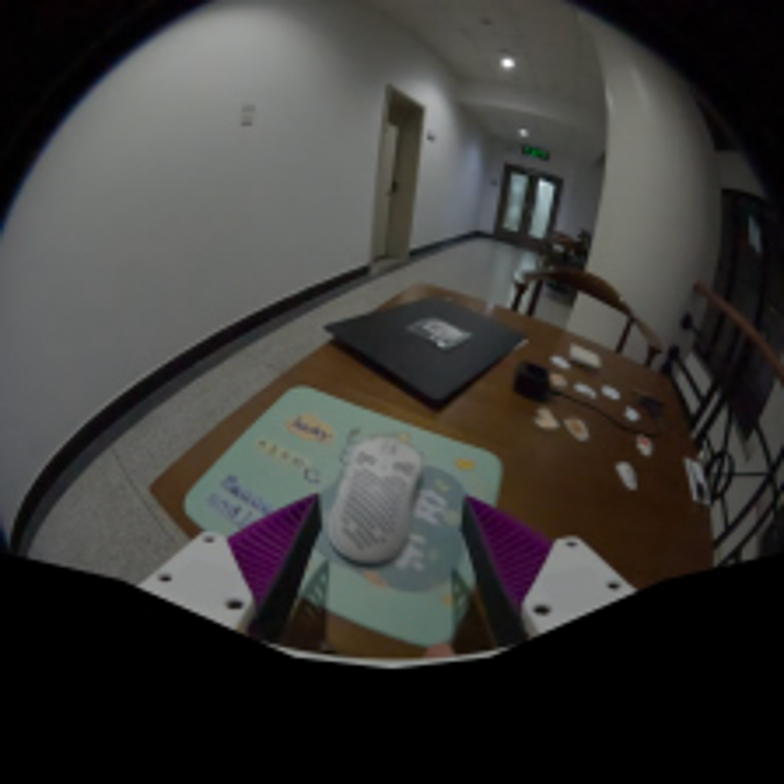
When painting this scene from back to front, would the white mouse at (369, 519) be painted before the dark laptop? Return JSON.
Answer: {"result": "no"}
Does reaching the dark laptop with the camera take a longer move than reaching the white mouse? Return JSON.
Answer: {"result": "yes"}
